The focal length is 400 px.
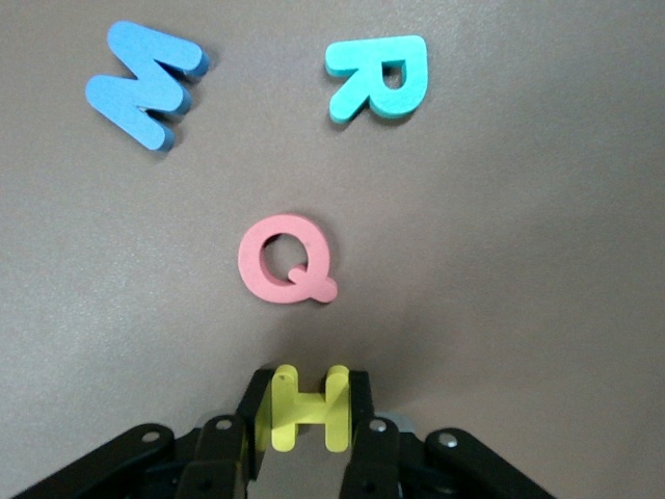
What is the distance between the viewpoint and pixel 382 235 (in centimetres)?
14.8

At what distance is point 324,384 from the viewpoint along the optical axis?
0.509 ft

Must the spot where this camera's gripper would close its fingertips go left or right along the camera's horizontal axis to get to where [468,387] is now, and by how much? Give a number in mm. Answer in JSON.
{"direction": "right", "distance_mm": 61}

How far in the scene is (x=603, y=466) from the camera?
0.16 m

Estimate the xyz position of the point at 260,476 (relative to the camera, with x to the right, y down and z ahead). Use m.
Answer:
(-0.030, 0.089, 0.160)

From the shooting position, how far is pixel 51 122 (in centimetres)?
14.4

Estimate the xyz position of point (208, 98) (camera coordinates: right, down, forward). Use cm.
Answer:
(-4.5, -5.5, 14.2)

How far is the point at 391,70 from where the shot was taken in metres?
0.14

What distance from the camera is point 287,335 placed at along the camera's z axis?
0.15 m

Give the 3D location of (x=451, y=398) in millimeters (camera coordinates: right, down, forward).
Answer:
(45, 56, 155)

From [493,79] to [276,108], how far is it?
3.02 inches

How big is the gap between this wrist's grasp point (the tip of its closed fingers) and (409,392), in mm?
41

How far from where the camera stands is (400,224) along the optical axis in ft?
0.48

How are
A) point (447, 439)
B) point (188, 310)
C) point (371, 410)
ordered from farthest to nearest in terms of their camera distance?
point (188, 310) → point (371, 410) → point (447, 439)

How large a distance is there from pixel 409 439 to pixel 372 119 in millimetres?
106

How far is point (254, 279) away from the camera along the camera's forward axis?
5.62 inches

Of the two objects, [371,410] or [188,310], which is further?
[188,310]

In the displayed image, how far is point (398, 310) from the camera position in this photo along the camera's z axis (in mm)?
151

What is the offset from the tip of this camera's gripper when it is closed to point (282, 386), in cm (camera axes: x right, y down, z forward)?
(-1.0, -1.3, -1.5)

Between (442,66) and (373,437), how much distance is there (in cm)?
12.3

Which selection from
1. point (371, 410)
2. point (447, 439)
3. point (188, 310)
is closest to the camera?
point (447, 439)

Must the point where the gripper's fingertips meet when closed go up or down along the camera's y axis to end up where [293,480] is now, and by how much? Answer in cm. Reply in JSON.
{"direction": "down", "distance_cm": 2.9}

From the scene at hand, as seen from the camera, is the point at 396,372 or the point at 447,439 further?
the point at 396,372

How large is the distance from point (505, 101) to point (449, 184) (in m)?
0.04

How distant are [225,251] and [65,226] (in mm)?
60

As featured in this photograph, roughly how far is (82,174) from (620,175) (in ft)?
0.64

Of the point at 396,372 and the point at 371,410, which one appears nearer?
the point at 371,410
